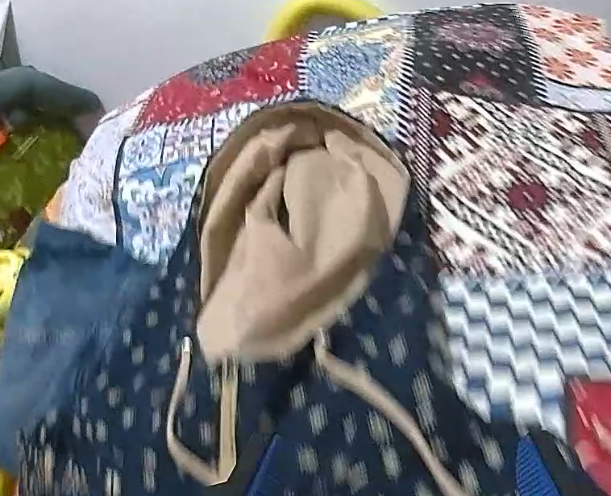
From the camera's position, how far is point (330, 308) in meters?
0.306

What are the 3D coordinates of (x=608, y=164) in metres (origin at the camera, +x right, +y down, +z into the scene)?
(0.258, -0.081, 0.370)

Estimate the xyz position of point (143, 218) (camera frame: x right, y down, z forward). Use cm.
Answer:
(-19.4, -3.9, 57.3)

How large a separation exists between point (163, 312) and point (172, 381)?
7.9 centimetres

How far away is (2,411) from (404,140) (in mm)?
493

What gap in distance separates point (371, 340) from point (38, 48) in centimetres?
166.0

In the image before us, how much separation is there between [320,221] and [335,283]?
5.6cm

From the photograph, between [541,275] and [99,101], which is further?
[99,101]

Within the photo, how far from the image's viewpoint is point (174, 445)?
275 mm

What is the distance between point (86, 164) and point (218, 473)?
49.7cm

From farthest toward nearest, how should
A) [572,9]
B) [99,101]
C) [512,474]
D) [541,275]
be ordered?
[99,101], [572,9], [541,275], [512,474]

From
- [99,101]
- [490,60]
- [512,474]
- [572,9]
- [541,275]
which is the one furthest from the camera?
[99,101]

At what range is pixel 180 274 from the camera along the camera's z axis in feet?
1.344

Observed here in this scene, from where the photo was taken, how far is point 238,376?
0.281 meters

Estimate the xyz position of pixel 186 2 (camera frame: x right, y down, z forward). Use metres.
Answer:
(-0.355, -0.688, 1.244)

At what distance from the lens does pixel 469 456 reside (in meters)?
0.212

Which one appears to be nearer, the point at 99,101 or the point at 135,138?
the point at 135,138

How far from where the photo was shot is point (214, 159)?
0.426m

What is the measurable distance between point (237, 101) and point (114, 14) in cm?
100.5

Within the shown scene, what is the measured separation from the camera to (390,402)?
23.4 centimetres

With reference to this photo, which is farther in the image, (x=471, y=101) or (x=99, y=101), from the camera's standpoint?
(x=99, y=101)

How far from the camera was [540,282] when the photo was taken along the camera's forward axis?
312 millimetres

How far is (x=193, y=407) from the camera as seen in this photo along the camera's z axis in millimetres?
290
